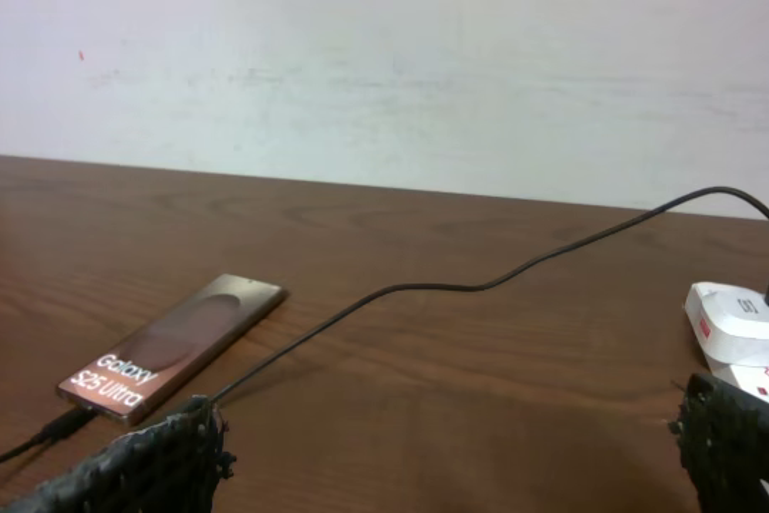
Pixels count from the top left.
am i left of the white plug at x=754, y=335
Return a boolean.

True

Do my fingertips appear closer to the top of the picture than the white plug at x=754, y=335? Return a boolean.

False

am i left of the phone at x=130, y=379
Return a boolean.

False

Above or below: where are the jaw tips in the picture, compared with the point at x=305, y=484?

Above

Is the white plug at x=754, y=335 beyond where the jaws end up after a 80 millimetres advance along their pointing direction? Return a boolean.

True

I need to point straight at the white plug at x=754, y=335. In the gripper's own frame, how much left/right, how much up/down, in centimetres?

20.7 to the right, 10.1 down

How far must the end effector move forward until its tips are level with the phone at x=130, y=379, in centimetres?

18.2

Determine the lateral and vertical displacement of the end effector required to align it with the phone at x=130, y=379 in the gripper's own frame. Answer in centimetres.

21.4 to the left, 14.2 down

